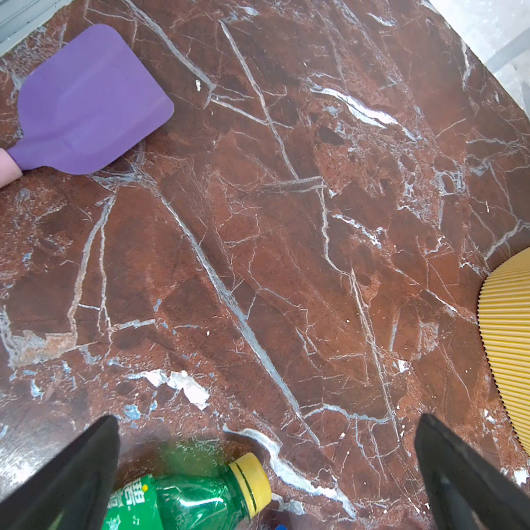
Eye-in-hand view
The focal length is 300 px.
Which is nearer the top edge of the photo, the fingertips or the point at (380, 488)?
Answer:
The fingertips are closer to the top edge than the point at (380, 488).
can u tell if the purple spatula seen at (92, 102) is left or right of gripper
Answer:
Left, judging by the image.
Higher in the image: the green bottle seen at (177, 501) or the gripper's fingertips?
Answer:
In the image, the gripper's fingertips appear higher than the green bottle seen at (177, 501).
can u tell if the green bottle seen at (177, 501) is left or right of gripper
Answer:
Left, judging by the image.
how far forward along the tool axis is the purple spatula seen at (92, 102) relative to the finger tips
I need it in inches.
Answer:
Still 6.1 inches.
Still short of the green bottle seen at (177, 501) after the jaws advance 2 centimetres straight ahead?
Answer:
Yes
